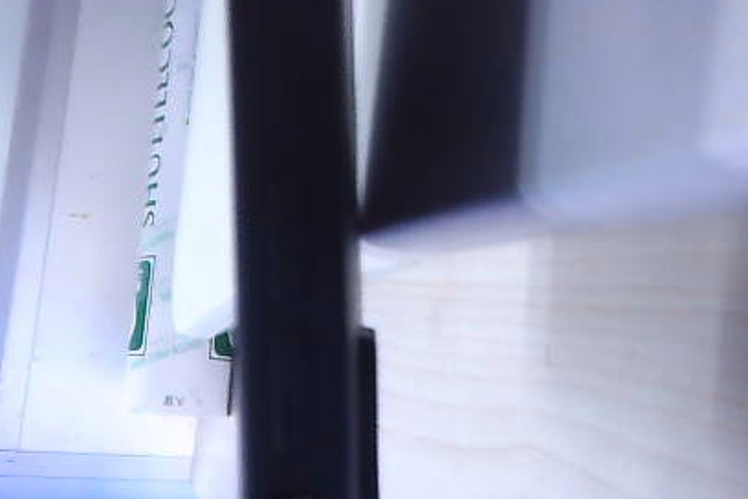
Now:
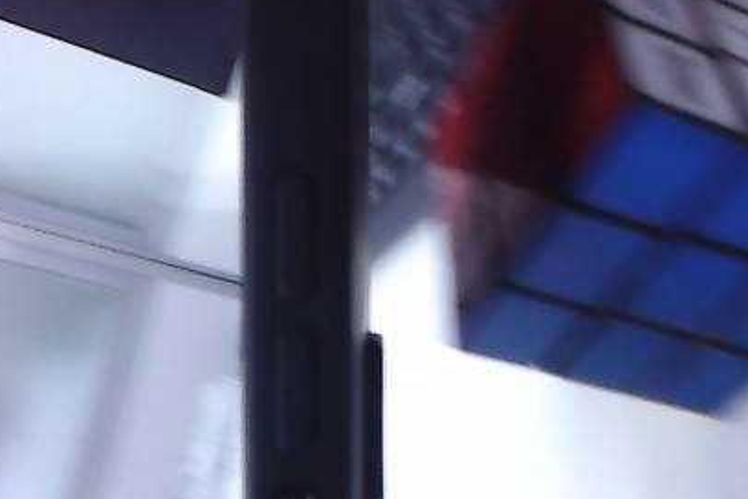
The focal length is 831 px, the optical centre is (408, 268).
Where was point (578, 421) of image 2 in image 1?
out of view
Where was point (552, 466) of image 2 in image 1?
out of view
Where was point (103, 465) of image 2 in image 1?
out of view
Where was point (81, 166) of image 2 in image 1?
out of view
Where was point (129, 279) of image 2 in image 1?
out of view
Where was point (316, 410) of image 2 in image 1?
on the gripper
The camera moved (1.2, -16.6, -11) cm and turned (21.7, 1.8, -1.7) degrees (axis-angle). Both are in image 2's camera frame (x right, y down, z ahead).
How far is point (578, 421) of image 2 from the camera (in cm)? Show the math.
Match in image 1: out of view, so can't triangulate
Depth by eye ≈ 21.3 cm
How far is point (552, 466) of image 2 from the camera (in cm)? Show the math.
Match in image 1: out of view, so can't triangulate
Depth by eye ≈ 22.0 cm
